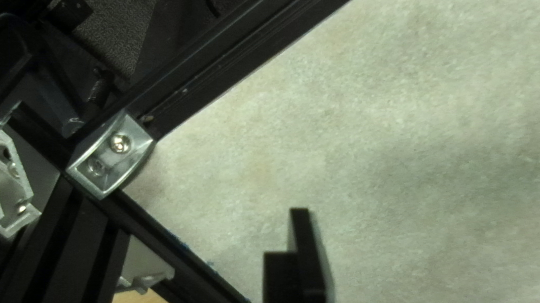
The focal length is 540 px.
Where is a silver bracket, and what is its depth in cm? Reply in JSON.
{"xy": [111, 152], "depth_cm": 22.6}
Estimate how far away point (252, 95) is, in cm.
21.9
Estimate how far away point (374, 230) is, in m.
0.26
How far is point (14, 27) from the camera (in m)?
0.32
